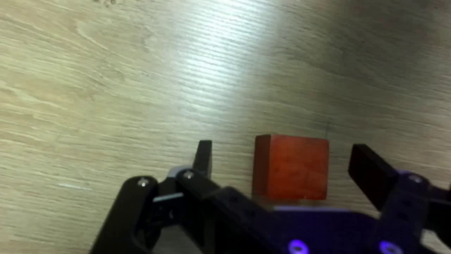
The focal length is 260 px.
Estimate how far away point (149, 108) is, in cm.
19.7
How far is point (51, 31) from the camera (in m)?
0.20
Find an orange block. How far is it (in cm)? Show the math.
Location: (297, 168)
Opposite edges: (253, 168), (328, 172)
Size in the image = sqrt((328 - 253)^2 + (172 - 168)^2) = 75 px
Real size: about 5.2 cm
Depth = focal length * real size / size in the image = 260 * 5.2 / 75 = 18.0 cm
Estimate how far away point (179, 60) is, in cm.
20.3
